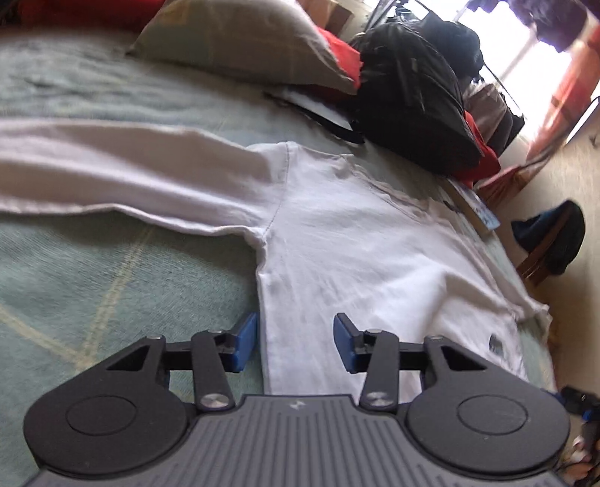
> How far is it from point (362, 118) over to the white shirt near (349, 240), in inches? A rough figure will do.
16in
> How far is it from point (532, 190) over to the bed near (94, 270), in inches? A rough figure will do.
87in
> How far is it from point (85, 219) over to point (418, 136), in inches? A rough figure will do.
23in
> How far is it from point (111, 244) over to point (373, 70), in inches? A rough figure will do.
23in
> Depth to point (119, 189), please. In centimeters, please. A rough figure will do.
16cm
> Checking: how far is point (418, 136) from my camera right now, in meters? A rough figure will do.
0.50m
